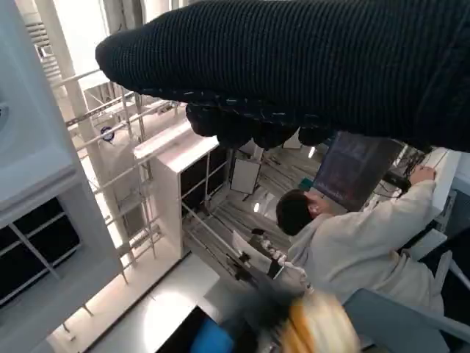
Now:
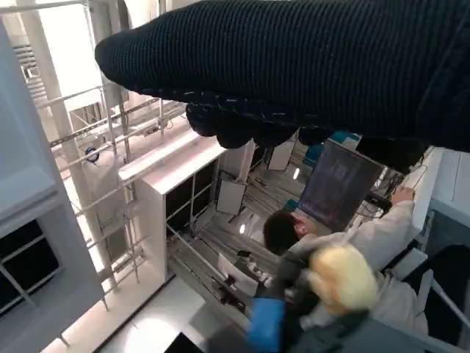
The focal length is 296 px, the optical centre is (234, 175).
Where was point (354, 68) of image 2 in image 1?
on the gripper
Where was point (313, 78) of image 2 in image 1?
on the gripper
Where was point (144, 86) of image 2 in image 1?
on the gripper
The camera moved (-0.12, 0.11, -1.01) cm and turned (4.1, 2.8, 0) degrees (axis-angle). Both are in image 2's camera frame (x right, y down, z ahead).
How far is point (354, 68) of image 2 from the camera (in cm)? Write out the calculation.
Same point in image 1: it moves with the camera, so can't triangulate
Estimated depth ≈ 6.0 cm
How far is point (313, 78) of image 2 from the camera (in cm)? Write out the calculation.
Same point in image 1: it moves with the camera, so can't triangulate
Estimated depth ≈ 6.4 cm
